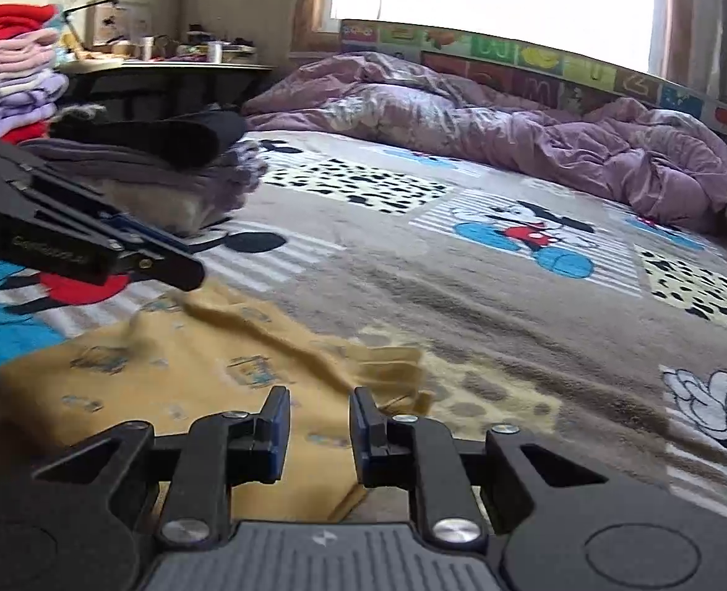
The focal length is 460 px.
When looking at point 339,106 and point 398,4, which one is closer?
point 339,106

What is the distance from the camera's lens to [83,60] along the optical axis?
1.052m

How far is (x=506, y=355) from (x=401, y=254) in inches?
6.94

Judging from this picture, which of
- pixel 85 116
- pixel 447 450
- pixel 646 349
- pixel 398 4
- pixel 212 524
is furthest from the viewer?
pixel 398 4

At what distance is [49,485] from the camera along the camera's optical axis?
57 millimetres

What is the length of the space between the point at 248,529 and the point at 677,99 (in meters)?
1.701

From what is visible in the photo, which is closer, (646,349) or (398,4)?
(646,349)

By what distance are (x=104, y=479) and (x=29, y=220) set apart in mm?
116

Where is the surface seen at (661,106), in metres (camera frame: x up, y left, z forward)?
(0.620, -1.018, 1.217)

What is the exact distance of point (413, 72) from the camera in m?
1.448

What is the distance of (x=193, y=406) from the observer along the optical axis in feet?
0.619

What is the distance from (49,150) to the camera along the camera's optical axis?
392mm

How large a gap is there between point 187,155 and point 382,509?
0.374 m

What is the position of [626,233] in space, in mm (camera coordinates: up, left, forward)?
(113, -497, 762)

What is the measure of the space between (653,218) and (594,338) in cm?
84.6

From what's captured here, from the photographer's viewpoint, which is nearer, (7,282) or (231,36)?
(7,282)

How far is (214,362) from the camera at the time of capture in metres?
0.225

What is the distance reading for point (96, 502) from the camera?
0.057m

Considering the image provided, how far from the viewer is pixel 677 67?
3.862 ft

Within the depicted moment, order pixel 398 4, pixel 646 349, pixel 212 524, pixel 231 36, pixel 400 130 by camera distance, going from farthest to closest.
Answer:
pixel 231 36 > pixel 398 4 > pixel 400 130 > pixel 646 349 > pixel 212 524

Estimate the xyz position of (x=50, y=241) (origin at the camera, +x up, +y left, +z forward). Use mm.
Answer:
(20, 116, 142)

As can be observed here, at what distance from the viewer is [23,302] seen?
0.886 ft

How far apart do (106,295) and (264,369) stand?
0.523 feet
